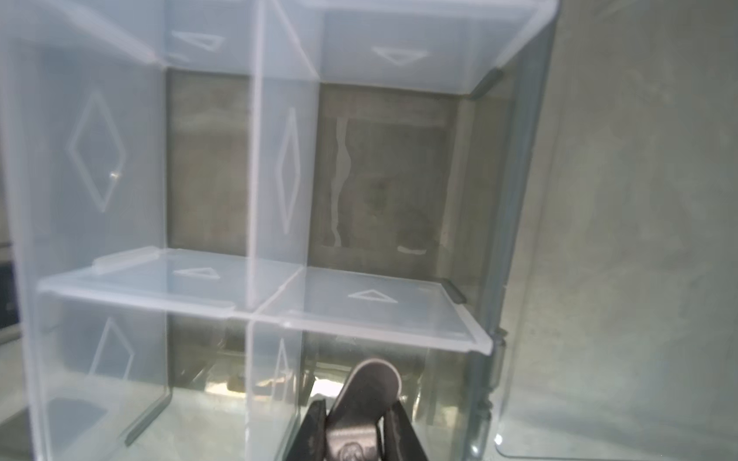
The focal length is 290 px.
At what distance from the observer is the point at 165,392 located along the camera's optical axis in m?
0.143

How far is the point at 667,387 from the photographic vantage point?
13.5cm

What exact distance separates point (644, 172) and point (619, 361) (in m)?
0.078

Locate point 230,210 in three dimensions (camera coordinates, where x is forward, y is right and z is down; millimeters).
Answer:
(132, -64, -8)

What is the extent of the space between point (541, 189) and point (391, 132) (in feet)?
0.219

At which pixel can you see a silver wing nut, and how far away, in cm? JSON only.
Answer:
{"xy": [369, 385], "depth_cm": 8.5}

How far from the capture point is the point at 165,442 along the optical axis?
15.0cm

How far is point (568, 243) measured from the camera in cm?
12.9

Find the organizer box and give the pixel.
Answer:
(518,195)

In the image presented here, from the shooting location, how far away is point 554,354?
0.135 metres

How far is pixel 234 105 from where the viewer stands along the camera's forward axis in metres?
0.126

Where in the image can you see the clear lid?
[654,240]

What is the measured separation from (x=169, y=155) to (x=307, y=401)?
126mm

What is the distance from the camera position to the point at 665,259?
0.129 meters

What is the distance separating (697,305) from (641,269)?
0.093 ft

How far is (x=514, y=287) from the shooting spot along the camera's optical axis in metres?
0.132

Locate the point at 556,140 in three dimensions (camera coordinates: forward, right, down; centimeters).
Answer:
(12.5, 7.5, -3.3)

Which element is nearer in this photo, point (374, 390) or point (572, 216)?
point (374, 390)

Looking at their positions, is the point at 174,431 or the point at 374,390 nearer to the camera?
the point at 374,390

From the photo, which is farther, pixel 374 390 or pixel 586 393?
pixel 586 393
